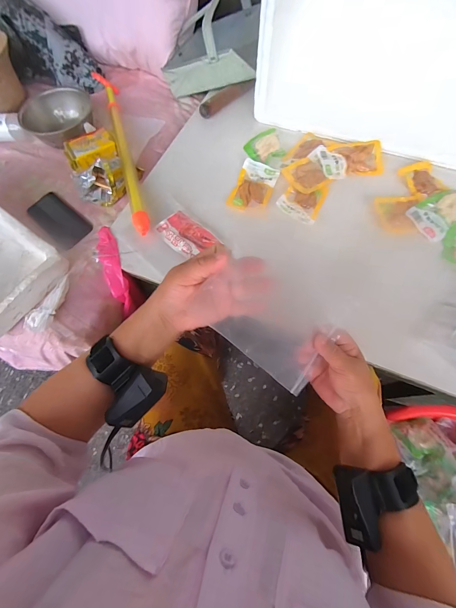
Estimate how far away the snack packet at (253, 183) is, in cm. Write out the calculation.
Edge pixels: (260, 162), (240, 210)
Actual span ≈ 10.9 cm
Span in pixels = √((260 - 240)² + (210 - 162)²) = 52 px
Focal length ≈ 270 px
Distance from the camera = focal length × actual span / span in pixels = 270 × 10.9 / 52 = 56.6 cm
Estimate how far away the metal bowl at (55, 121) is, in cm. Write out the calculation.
Edge pixels: (17, 117), (92, 117)
Actual span ≈ 19.6 cm
Span in pixels = 92 - 17 = 75 px
Distance from the camera = focal length × actual span / span in pixels = 270 × 19.6 / 75 = 70.6 cm
